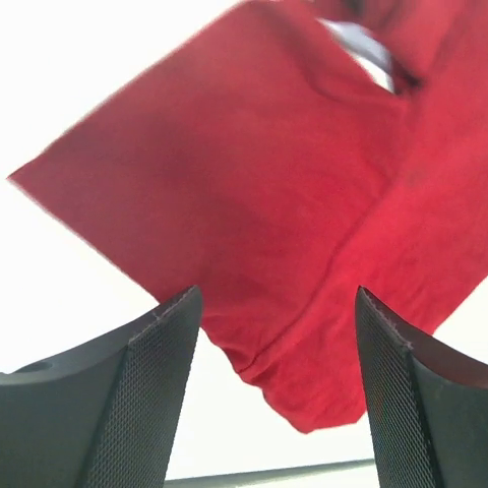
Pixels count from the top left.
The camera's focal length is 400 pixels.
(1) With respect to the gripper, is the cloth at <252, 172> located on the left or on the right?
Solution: Left.
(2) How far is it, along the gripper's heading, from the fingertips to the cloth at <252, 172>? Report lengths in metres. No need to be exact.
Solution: 0.08 metres.
